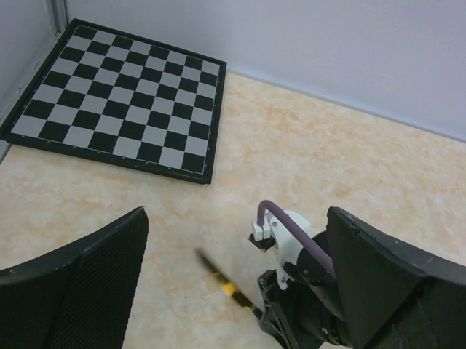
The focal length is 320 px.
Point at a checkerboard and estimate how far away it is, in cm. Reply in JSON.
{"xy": [119, 105], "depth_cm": 53.5}
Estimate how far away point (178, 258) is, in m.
0.44
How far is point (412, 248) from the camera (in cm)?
9.6
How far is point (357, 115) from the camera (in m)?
0.76
